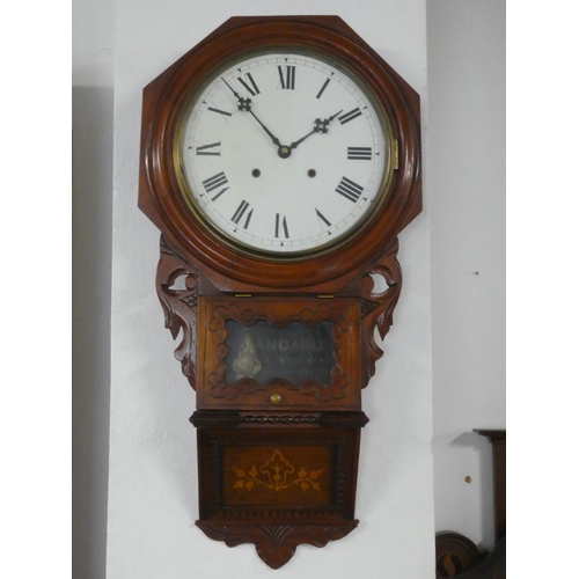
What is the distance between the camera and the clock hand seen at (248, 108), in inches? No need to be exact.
60 inches or so.
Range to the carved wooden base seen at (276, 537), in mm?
I'd say 1543 millimetres.
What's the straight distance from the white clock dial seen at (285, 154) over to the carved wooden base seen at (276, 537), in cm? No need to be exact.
56 centimetres or so.
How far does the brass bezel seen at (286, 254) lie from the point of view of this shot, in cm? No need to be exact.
The depth is 150 centimetres.
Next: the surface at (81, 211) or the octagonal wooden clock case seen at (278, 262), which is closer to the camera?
That's the octagonal wooden clock case seen at (278, 262).
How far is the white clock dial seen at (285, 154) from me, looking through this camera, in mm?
It's about 1515 millimetres away.
